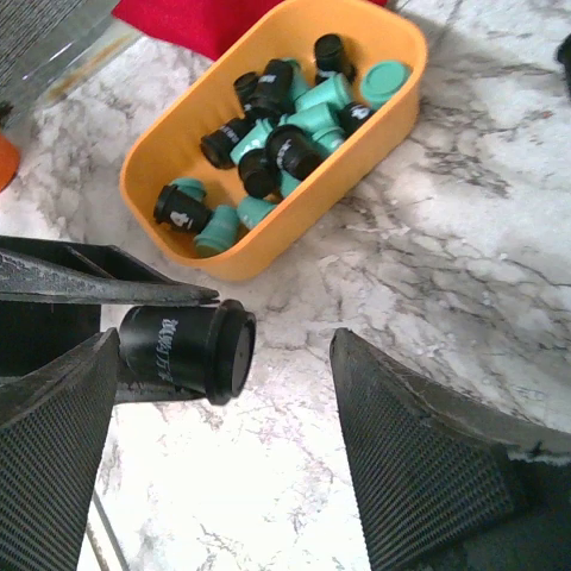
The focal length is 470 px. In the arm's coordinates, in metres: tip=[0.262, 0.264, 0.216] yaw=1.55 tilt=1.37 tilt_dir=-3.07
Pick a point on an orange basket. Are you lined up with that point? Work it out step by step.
Orange basket: pixel (376, 35)
Going straight down, the gripper lands at: (215, 345)
Offset right in the image: about 0.069 m
Offset up in the image: about 0.294 m
Image right, in the arm's axes = (cos(yaw), sin(yaw)) = (cos(1.55), sin(1.55)) = (0.021, 1.000)
Image up, in the arm's axes = (-sin(yaw), cos(yaw)) = (-1.000, 0.021)
Move = offset right * image right + offset up * image up = 0.069 * (0.021, 1.000) + 0.294 * (-1.000, 0.021) = (-0.293, 0.075) m
Goal = tip + move = (0.262, 0.264) + (-0.293, 0.075) = (-0.031, 0.339) m
Distance to move = sqrt((-0.293)^2 + 0.075^2) = 0.302 m
Lined up (within 0.02 m)? 0.302 >= 0.02, so no
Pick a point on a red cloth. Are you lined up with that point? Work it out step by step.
Red cloth: pixel (207, 26)
Going straight down, the gripper lands at: (215, 345)
Offset right in the image: about -0.083 m
Offset up in the image: about 0.396 m
Image right, in the arm's axes = (cos(yaw), sin(yaw)) = (cos(1.55), sin(1.55)) = (0.021, 1.000)
Image up, in the arm's axes = (-sin(yaw), cos(yaw)) = (-1.000, 0.021)
Move = offset right * image right + offset up * image up = -0.083 * (0.021, 1.000) + 0.396 * (-1.000, 0.021) = (-0.398, -0.075) m
Goal = tip + move = (0.262, 0.264) + (-0.398, -0.075) = (-0.136, 0.189) m
Distance to move = sqrt((-0.398)^2 + (-0.075)^2) = 0.405 m
Lined up (within 0.02 m)? 0.405 >= 0.02, so no
